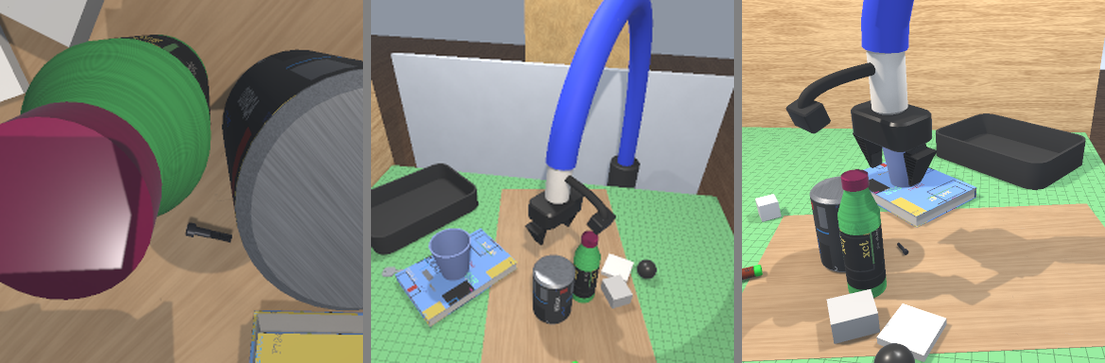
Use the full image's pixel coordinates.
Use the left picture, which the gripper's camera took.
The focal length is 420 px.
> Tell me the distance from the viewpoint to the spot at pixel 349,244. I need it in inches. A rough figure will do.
4 inches
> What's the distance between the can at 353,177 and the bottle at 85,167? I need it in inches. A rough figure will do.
3 inches
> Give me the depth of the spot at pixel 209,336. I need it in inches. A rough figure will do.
10 inches
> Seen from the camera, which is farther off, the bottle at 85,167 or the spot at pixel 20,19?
The spot at pixel 20,19
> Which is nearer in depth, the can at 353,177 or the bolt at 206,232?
The can
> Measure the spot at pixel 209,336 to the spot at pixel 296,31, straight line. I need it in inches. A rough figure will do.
7 inches
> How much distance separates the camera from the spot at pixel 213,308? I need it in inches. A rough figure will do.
10 inches
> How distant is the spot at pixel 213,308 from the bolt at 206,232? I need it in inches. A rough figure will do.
2 inches
